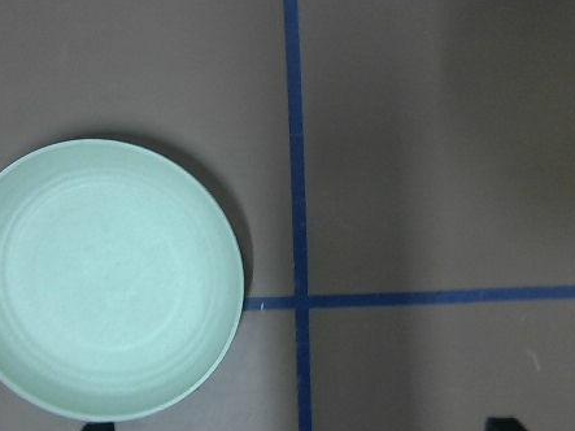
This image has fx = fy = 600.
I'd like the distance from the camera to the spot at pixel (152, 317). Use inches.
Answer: 17.5 inches
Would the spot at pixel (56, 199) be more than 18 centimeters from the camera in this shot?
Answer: yes
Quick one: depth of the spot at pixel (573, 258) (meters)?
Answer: 0.449 meters
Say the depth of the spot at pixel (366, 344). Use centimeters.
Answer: 45.6 centimeters
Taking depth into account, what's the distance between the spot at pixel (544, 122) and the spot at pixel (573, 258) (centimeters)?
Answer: 10.2 centimeters
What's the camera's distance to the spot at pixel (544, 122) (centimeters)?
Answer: 43.4 centimeters
